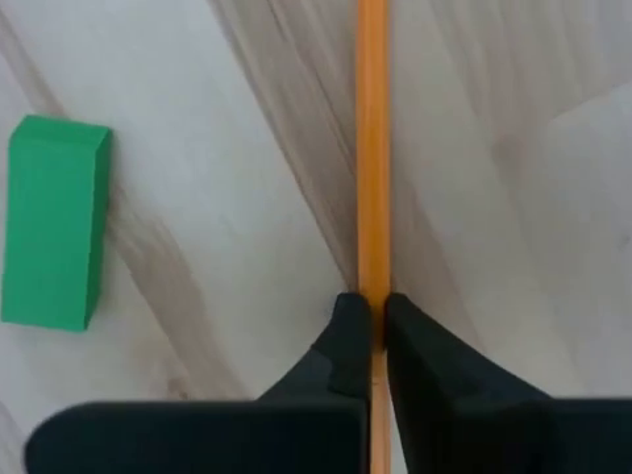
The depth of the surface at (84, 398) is 0.114 m.
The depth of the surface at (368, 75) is 0.099 m.
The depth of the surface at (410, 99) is 0.105 m.
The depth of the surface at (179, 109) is 0.105 m.
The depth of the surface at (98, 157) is 0.100 m.
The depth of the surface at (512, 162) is 0.107 m.
